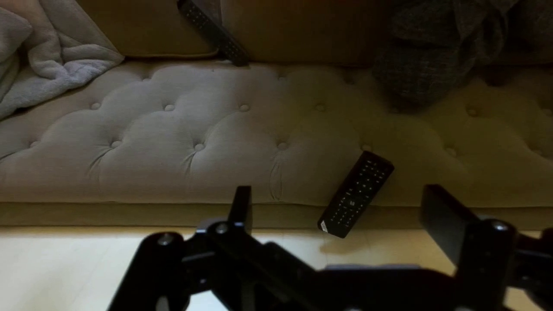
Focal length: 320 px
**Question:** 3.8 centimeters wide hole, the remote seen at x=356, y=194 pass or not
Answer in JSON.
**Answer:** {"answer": false}

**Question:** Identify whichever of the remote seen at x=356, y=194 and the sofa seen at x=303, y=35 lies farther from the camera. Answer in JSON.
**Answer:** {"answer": "sofa"}

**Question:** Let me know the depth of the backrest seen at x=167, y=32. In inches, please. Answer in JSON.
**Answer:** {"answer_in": 27.9}

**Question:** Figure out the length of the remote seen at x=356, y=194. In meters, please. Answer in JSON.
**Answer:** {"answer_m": 0.161}

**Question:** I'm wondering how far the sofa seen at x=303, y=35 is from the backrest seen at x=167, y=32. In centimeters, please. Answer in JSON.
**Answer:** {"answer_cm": 30.2}

